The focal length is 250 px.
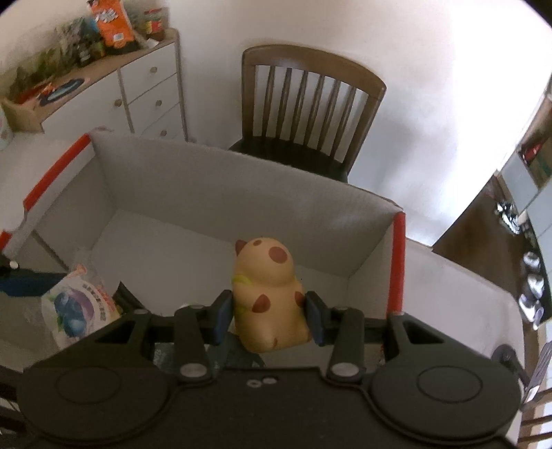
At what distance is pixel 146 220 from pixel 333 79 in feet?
2.395

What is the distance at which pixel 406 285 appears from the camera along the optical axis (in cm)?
24.8

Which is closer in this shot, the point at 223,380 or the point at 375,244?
the point at 223,380

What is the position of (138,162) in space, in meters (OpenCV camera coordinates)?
(-0.114, -0.064, 0.197)

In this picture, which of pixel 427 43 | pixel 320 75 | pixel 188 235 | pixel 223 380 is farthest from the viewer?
pixel 320 75

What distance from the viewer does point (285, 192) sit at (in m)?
0.180

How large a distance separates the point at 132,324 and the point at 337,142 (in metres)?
0.879

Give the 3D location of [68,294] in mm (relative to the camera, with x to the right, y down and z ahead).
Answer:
(-125, 36, 120)

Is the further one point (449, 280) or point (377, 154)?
point (377, 154)

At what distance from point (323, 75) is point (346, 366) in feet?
2.708

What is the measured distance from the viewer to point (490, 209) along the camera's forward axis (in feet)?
5.175

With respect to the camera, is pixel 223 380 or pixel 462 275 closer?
pixel 223 380

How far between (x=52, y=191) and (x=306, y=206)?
21.4cm

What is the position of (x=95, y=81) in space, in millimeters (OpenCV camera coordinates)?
(-460, -407, 465)

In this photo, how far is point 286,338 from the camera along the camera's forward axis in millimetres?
125

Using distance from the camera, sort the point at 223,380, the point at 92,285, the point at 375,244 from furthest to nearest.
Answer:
the point at 375,244
the point at 92,285
the point at 223,380

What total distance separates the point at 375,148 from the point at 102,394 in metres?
0.995

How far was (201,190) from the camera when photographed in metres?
0.204

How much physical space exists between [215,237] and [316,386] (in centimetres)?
21.6

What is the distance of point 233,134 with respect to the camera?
101.8 cm

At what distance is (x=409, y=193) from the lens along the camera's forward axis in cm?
95.4

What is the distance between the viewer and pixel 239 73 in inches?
30.80

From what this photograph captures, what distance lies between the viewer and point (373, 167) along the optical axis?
92.8 centimetres
